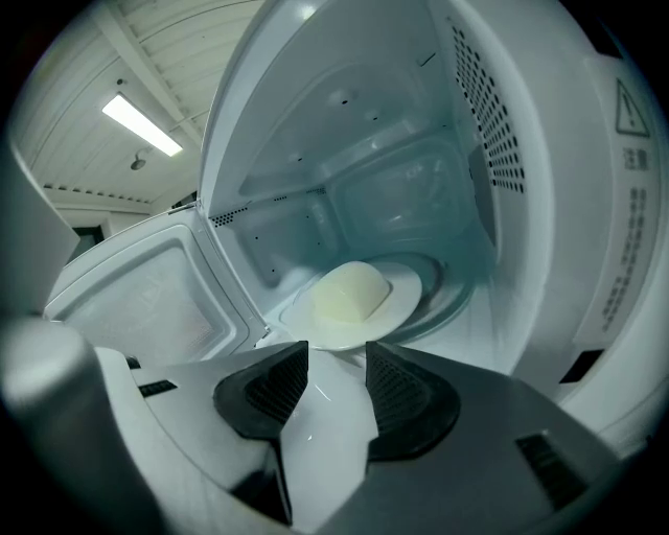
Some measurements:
If I'm looking through this camera, how far away is the point at (226, 294)? Approx. 192 mm.
how far past the point at (257, 334) is the point at (337, 257), depth-wise Approx. 126 mm.
Can you tell me which is farther away, the point at (427, 241) or the point at (323, 187)? The point at (323, 187).
Let me know the depth of the point at (373, 194). Approx. 289 mm.
Say the depth of the point at (377, 191). Approx. 281 mm.
